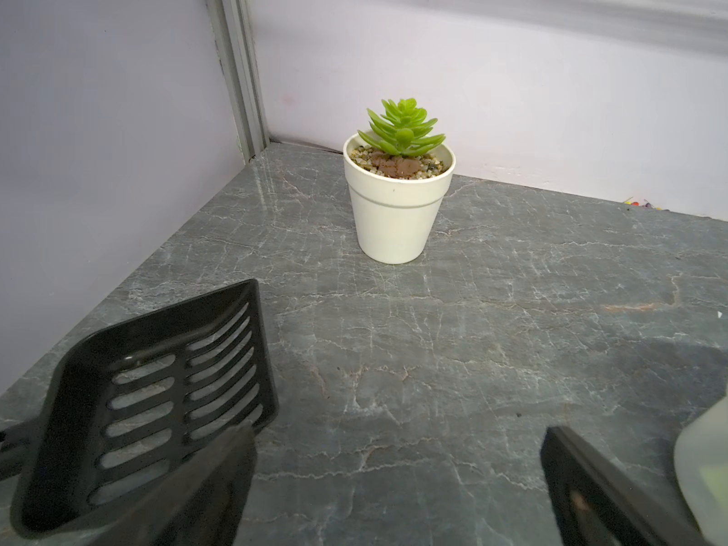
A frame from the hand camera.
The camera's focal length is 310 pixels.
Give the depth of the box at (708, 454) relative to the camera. ~0.157 metres
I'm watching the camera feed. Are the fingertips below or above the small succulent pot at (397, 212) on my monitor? below
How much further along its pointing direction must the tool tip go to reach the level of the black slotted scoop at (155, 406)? ~0.065 metres
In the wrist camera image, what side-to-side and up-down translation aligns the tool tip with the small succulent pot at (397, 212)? 0.004 metres right and 0.016 metres up
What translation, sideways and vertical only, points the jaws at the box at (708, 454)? 0.162 metres right and 0.063 metres down
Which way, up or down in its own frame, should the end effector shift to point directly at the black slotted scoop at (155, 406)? down
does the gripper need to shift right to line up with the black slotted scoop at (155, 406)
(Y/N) N
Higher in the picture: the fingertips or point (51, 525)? the fingertips
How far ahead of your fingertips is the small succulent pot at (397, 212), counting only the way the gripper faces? ~0.174 metres
